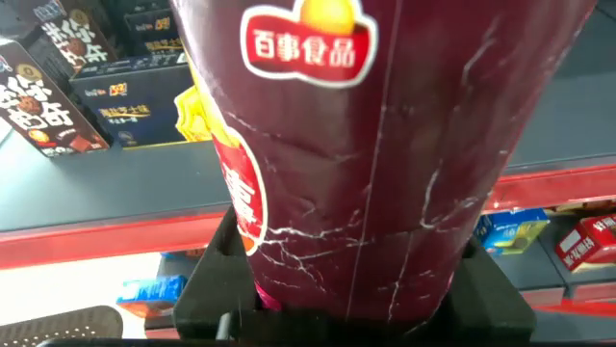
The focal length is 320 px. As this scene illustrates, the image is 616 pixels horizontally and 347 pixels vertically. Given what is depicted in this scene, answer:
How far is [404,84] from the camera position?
0.037 m

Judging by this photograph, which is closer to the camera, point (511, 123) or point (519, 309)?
point (511, 123)

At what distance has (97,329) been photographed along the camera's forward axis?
31.0cm

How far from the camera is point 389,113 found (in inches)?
1.54

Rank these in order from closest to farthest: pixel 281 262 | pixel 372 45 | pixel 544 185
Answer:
pixel 372 45, pixel 281 262, pixel 544 185

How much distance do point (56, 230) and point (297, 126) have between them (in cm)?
39.7

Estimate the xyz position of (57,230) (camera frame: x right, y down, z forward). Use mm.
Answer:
(-265, 56, 331)

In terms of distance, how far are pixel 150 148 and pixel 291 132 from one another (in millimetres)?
401

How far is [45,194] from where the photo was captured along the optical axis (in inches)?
14.42

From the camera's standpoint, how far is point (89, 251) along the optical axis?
0.341 meters

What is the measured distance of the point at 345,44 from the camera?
0.035 metres

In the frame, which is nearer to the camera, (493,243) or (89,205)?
(89,205)

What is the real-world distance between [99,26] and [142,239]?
11.46 inches

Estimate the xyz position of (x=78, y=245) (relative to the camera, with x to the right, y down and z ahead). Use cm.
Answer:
(-24.7, 7.2, 33.7)

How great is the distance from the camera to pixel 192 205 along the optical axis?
328 millimetres

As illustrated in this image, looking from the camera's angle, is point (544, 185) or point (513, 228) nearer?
point (544, 185)

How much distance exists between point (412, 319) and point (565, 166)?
1.087ft

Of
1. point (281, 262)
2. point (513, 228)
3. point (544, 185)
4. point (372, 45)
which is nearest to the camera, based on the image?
point (372, 45)

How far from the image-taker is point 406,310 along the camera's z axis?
0.068 m

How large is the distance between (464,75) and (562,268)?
79.2cm

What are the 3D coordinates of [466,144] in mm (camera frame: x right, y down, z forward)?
(22, -5, 43)

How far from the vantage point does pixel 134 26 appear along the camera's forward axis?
0.419 metres

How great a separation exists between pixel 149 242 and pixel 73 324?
106 mm
